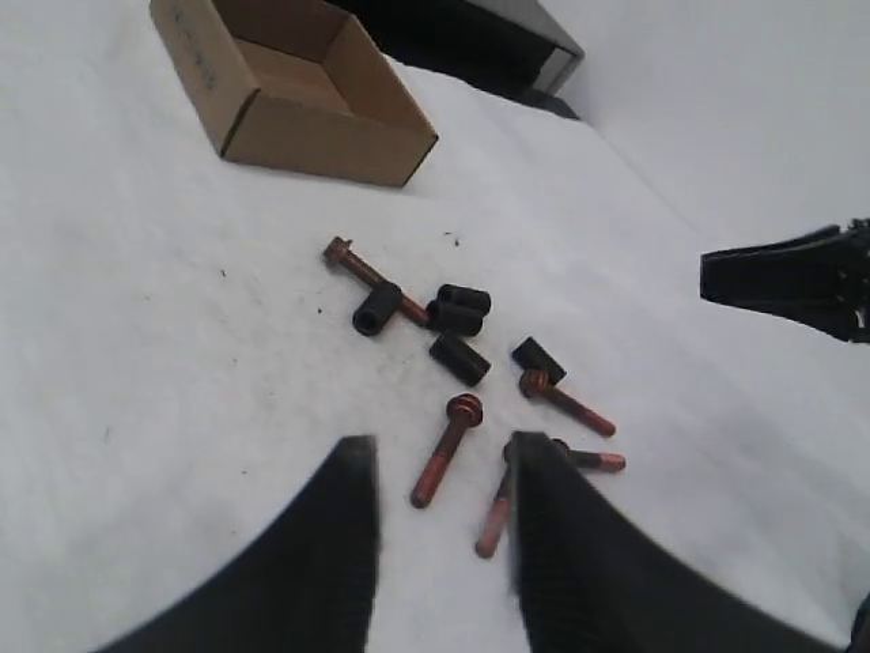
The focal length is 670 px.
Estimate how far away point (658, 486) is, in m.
0.389
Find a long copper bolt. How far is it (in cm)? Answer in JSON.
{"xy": [464, 408], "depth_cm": 33.1}
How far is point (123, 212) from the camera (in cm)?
31.9
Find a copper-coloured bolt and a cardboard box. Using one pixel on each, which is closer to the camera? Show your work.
Copper-coloured bolt: pixel (533, 381), depth ≈ 38.1 cm
Cardboard box: pixel (288, 82), depth ≈ 49.9 cm
Depths: 38.1 < 49.9
Closer to the camera: copper-coloured bolt
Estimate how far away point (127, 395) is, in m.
0.257
